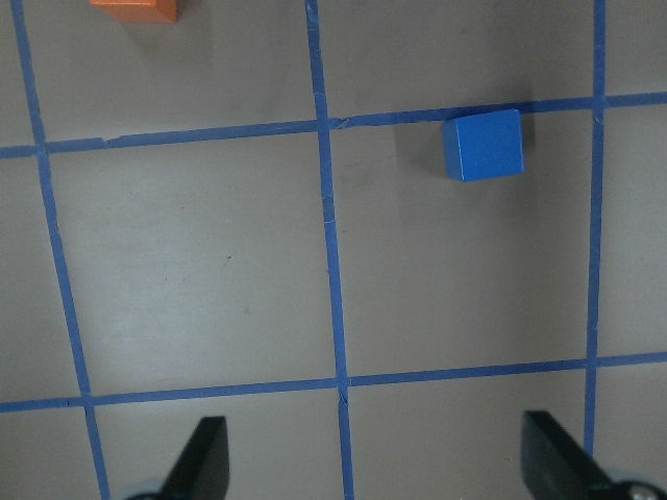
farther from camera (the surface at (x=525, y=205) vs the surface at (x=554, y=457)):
the surface at (x=525, y=205)
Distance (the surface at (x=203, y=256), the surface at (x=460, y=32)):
29.4 centimetres
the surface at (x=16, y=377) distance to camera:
46.2 centimetres
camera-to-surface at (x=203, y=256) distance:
44.0 centimetres
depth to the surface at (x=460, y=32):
40.4 centimetres
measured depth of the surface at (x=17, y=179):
42.6 centimetres
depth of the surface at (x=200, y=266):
44.2 centimetres
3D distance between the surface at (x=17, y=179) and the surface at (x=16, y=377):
19.0 centimetres
